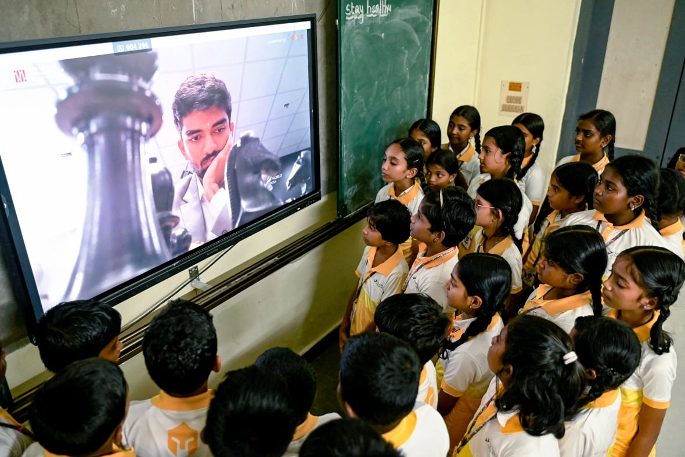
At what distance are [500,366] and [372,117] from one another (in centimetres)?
193

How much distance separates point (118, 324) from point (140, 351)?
1.49 ft

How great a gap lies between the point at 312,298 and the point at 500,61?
270 cm

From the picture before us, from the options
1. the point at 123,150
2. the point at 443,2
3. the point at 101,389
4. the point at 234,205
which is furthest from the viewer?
the point at 443,2

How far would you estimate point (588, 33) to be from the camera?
4.38 m

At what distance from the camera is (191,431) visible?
136cm

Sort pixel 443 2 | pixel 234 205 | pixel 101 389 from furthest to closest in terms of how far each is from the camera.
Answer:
pixel 443 2 > pixel 234 205 > pixel 101 389

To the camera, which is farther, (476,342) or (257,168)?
(257,168)

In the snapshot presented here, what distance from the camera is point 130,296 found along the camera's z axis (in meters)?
1.86

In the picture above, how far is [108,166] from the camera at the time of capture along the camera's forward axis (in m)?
1.69

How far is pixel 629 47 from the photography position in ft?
14.7

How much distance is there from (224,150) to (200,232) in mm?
355

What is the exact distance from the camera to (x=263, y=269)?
2.53m

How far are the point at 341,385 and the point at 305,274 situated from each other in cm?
171

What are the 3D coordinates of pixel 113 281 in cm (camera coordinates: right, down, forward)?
(-81, 19, 181)

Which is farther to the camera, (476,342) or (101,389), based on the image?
(476,342)

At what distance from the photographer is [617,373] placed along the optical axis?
148 cm

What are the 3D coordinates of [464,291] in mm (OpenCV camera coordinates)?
(441, 229, 1842)

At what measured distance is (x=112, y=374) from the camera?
1.20 meters

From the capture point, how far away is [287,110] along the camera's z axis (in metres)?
2.41

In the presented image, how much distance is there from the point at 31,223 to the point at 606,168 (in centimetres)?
239

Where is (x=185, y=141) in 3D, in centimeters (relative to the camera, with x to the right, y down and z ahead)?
(-60, -33, 195)

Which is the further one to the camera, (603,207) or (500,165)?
(500,165)
